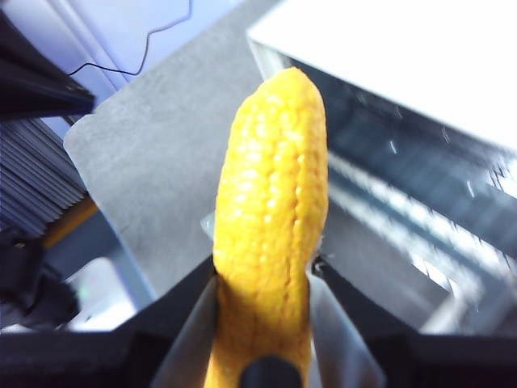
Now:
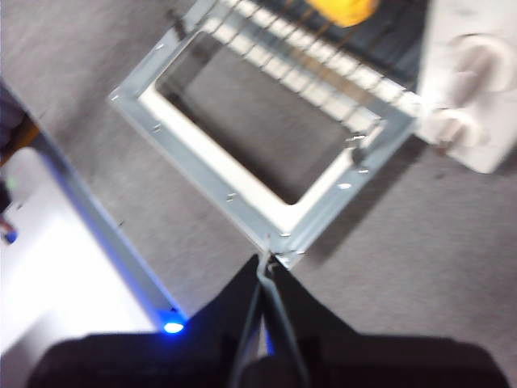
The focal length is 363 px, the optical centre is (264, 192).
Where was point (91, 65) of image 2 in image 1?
[180, 189]
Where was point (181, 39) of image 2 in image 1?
hidden
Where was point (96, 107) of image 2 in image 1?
[181, 227]
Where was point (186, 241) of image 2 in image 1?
hidden
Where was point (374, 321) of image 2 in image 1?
out of view
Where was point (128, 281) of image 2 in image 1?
out of view
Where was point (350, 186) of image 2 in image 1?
hidden
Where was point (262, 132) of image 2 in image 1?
[347, 271]
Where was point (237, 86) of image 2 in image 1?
hidden
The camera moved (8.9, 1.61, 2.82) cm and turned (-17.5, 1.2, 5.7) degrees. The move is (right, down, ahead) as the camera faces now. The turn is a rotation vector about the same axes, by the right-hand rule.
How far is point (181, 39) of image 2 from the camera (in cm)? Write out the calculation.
In image 1: hidden, so can't triangulate
Depth by eye ≈ 41.6 cm
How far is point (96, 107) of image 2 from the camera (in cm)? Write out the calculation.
In image 1: (181, 227)
Lens distortion: small
Corrected for the turn = (181, 227) rotated by (17.5, -1.2, -5.7) degrees = (170, 124)
Shift in x = 170 - 96 = 74 px
Pixels from centre = 170 - 264 = -94 px
Depth = (focal length × move right - pixels from centre × move ahead) / shift = (363 × 8.9 - (-94) × 2.82) / 74 = (3230.7 - (-265.08)) / 74 = 3495.78 / 74 = 47.2 cm
